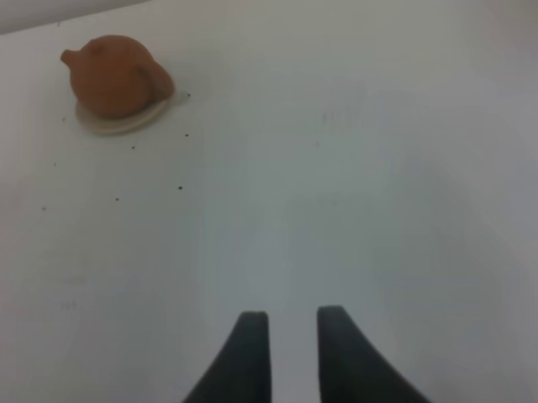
[request] Could you estimate how far the brown teapot at (x=116, y=75) is from the fingertips of the gripper, in cm?
[reply] 44.1 cm
